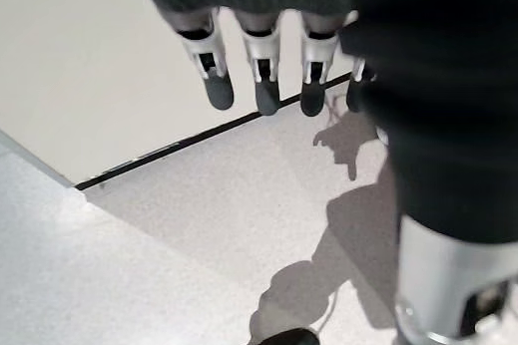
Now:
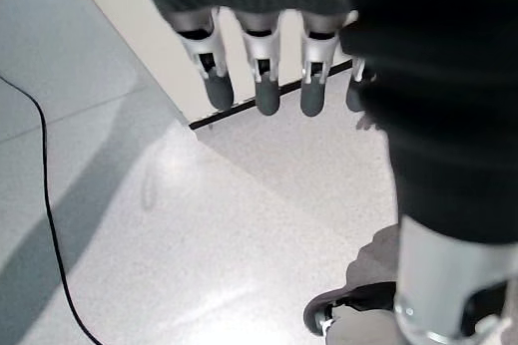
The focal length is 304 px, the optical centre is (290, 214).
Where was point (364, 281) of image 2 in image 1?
[270, 333]
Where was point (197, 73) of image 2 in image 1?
[70, 141]
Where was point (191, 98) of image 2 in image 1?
[68, 164]
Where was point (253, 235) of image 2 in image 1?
[152, 301]
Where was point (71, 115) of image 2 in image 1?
out of view
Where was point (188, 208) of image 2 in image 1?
[75, 279]
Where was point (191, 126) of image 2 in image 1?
[77, 187]
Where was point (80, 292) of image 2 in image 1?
out of view
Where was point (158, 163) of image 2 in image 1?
[38, 230]
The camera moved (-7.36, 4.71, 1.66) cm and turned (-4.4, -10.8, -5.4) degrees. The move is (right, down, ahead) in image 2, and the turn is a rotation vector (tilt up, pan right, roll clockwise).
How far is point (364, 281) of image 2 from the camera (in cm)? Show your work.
Match in image 1: (270, 333)
Lens distortion: small
Corrected for the turn = (270, 333) rotated by (4.4, 10.8, 5.4) degrees = (317, 307)
Parallax in x = 317 - 364 = -47 px
Pixels from centre = 317 - 290 = 27 px
Depth = (focal length × move right - pixels from centre × move ahead) / parallax = (304 × (-7.36) - 27 × 1.66) / (-47) = (-2237.44 - 44.82) / (-47) = -2282.26 / (-47) = 48.6 cm
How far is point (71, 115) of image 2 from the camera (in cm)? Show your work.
Match in image 1: out of view, so can't triangulate
Depth by eye ≈ 64.7 cm
